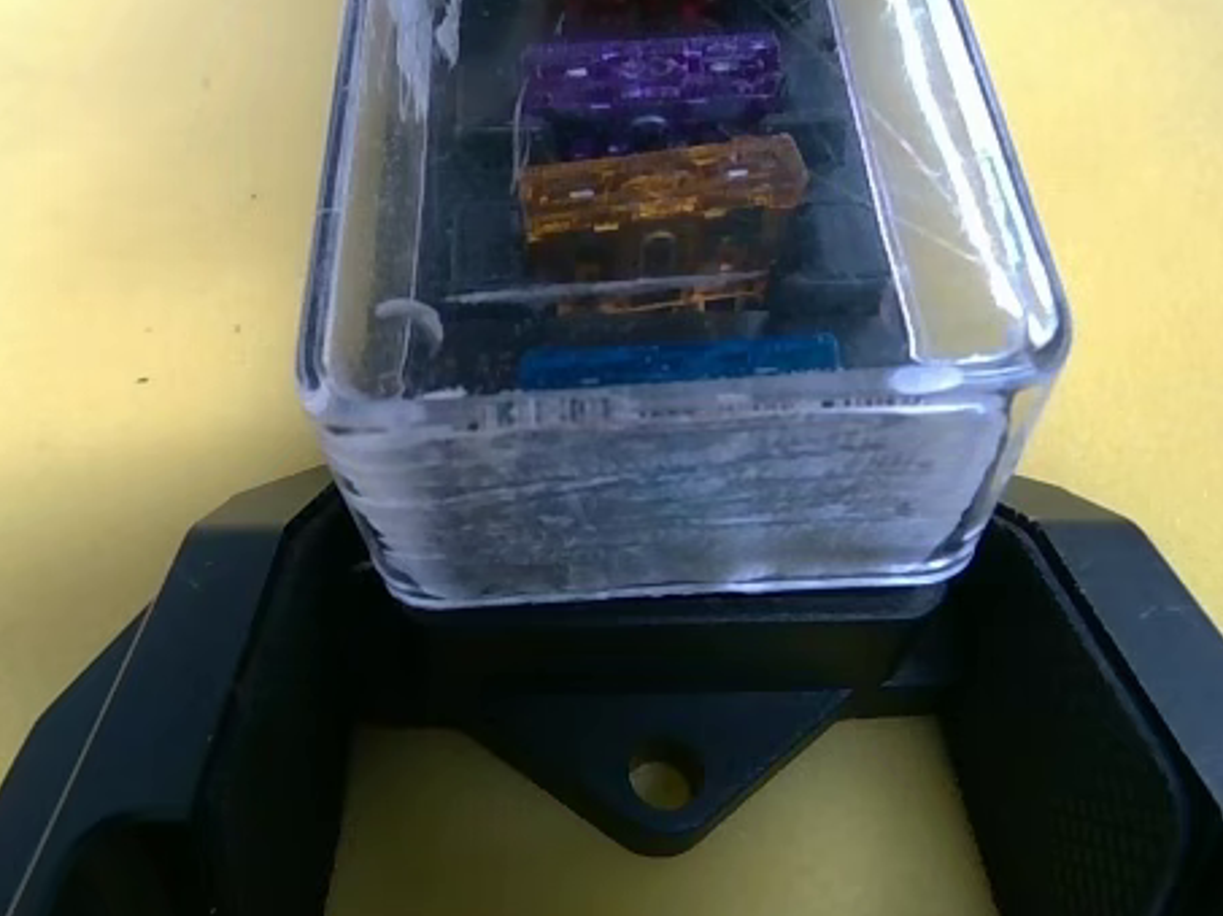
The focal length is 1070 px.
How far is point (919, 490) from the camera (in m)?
0.06
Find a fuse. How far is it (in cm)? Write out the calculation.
Position in the image: (619, 98)
Endpoints: (522, 101), (780, 87)
Size in pixels = sqrt((780 - 522)**2 + (101 - 87)**2) = 258 px
Physical size ~ 2.1 cm
Distance = focal length * physical size / size in pixels = 1070 * 2.1 / 258 = 8.7 cm
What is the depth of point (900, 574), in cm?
6.9
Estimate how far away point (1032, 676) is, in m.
0.07
